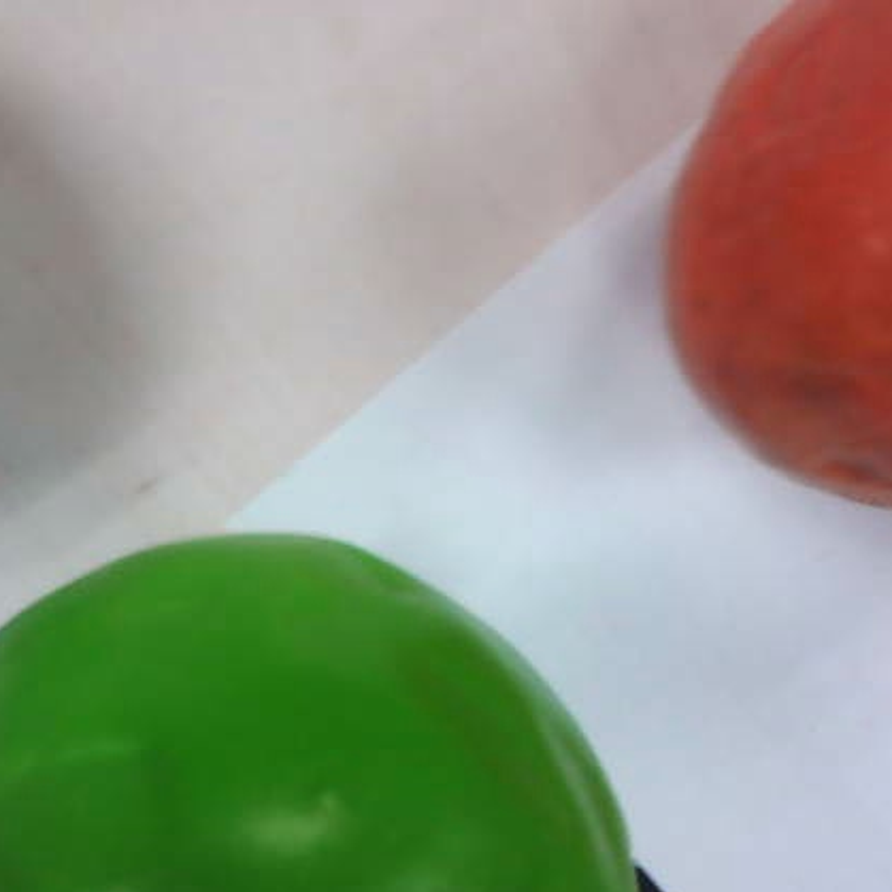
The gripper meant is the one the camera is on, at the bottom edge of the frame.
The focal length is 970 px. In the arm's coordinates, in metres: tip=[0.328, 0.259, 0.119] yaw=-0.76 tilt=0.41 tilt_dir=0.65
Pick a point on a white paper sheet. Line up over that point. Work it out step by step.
White paper sheet: at (775, 654)
Spot straight below the gripper: (268, 641)
Gap right in the picture: about 0.097 m
Gap up in the picture: about -0.002 m
Picture right, in the arm's axes = (cos(yaw), sin(yaw)) = (cos(-0.76), sin(-0.76)) = (0.725, -0.689)
Picture up, in the arm's axes = (-sin(yaw), cos(yaw)) = (0.689, 0.725)
Move = gap right * picture right + gap up * picture up = 0.097 * (0.725, -0.689) + (-0.002) * (0.689, 0.725) = (0.069, -0.068) m
New position = tip + move = (0.328, 0.259) + (0.069, -0.068) = (0.397, 0.191) m
Distance to move = sqrt(0.069^2 + (-0.068)^2) = 0.097 m
Already lined up (within 0.02 m)? 0.097 >= 0.02, so no
